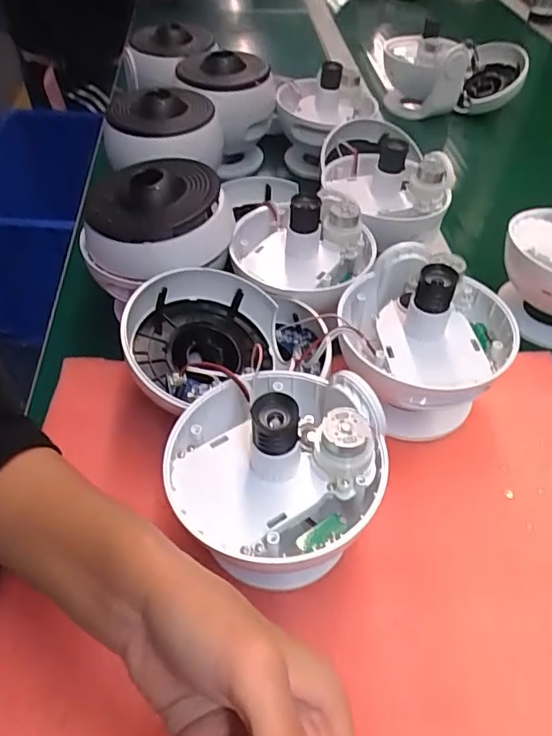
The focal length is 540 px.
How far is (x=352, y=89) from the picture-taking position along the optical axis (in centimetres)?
62.7

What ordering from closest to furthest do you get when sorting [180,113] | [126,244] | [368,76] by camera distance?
1. [126,244]
2. [180,113]
3. [368,76]

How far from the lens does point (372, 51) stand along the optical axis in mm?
1014

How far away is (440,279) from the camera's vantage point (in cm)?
33.9

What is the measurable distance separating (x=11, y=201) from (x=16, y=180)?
102mm

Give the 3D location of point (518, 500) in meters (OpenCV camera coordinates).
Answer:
(0.160, 0.087, 0.358)

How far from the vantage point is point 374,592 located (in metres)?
0.316

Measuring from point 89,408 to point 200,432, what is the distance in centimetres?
12.2

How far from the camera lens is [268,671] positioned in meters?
0.169

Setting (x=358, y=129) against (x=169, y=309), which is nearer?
(x=169, y=309)

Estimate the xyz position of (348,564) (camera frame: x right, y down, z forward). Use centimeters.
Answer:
(4.3, 11.6, 32.1)

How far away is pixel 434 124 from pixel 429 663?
74.7cm

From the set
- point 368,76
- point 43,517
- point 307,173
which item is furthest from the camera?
point 368,76

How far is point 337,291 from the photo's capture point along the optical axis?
40.5cm

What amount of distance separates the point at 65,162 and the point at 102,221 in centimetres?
73.4

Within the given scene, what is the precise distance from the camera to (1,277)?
989 mm

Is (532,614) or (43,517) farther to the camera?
(532,614)

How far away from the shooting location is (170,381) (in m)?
0.364

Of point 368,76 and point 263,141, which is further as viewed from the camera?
point 368,76

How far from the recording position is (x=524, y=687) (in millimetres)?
289

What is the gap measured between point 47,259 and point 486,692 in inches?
35.48

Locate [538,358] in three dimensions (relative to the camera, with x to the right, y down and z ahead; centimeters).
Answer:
(21.5, -0.8, 44.7)

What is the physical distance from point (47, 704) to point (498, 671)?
0.237 metres
